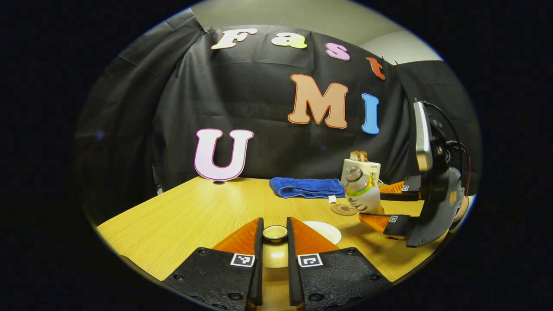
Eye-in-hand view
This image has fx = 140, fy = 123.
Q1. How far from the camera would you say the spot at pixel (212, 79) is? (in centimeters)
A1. Approximately 58.3 cm

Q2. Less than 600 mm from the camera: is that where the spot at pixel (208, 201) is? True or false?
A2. True

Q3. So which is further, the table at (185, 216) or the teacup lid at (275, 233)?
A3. The table

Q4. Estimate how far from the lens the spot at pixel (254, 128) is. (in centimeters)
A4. Approximately 66.1 cm

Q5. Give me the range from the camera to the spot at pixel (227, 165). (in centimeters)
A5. Approximately 64.9 cm

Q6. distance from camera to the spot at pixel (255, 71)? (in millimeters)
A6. Approximately 606 mm

